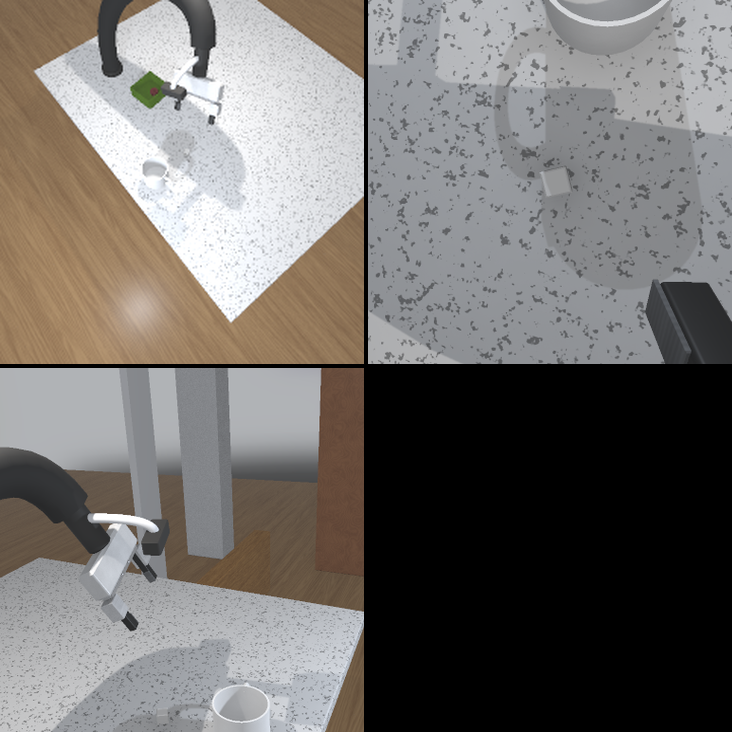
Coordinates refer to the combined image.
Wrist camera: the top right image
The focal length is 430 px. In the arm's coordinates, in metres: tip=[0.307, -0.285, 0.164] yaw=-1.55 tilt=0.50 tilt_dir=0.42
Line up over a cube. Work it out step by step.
Cube: pixel (556, 182)
Spot straight below the gripper: (539, 197)
Offset right in the image ≈ 0.014 m
Offset up in the image ≈ 0.015 m
Image right, in the arm's axes = (cos(yaw), sin(yaw)) = (cos(-1.55), sin(-1.55)) = (0.021, -1.000)
Image up, in the arm's axes = (-sin(yaw), cos(yaw)) = (1.000, 0.021)
Move = offset right × image right + offset up × image up = 0.014 × (0.021, -1.000) + 0.015 × (1.000, 0.021) = (0.015, -0.014) m
New position = tip + move = (0.307, -0.285) + (0.015, -0.014) = (0.322, -0.299) m
Distance to move = √(0.015² + (-0.014)²) = 0.021 m
Lined up before the move (within 0.02 m)? 0.021 ≥ 0.02, so no
